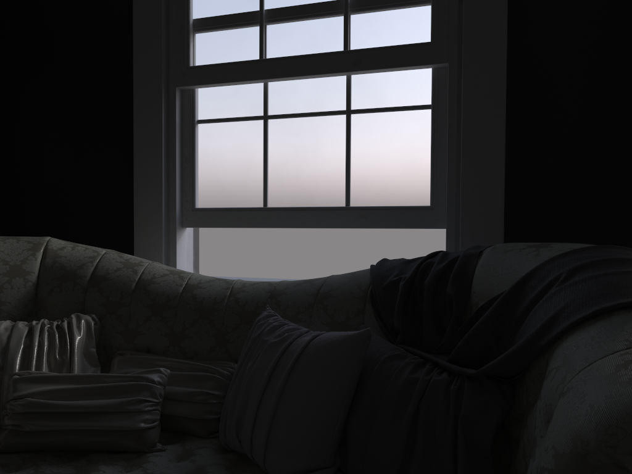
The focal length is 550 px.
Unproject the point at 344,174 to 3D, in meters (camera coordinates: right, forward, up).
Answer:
(0.14, 2.62, 0.35)

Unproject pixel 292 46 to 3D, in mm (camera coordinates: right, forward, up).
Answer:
(-111, 2629, 967)

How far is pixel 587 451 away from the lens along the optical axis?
84 centimetres

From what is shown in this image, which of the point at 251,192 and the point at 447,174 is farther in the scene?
the point at 251,192

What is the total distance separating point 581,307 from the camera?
1.20m

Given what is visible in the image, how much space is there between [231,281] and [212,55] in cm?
122

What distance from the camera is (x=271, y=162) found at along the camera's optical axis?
274 cm

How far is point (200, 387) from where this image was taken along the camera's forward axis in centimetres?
193

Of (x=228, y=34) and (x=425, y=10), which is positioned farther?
(x=228, y=34)

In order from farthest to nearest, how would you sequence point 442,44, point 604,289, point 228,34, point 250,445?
point 228,34, point 442,44, point 250,445, point 604,289

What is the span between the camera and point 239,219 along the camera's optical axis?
2.77m

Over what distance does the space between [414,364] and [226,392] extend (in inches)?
28.8

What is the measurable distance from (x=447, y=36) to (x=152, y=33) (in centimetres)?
149

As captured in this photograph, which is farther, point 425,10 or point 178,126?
point 178,126

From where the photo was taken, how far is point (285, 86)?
270 cm

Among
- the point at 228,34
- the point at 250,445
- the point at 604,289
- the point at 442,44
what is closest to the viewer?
the point at 604,289

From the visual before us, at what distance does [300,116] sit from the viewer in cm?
268

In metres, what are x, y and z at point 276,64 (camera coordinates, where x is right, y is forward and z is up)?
(-0.19, 2.63, 0.88)

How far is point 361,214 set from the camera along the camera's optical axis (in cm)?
257

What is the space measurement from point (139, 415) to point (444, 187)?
5.12 feet

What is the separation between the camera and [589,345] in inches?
42.6

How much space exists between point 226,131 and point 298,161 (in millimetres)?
426

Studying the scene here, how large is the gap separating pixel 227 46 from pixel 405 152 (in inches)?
41.4
